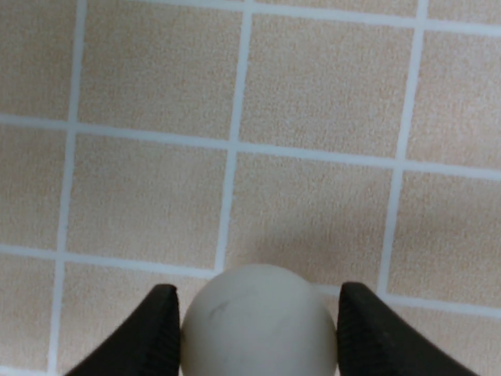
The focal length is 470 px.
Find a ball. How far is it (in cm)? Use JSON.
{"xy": [258, 330], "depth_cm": 10.2}
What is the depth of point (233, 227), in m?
0.14
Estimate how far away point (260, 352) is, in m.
0.10
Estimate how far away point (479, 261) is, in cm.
13.4
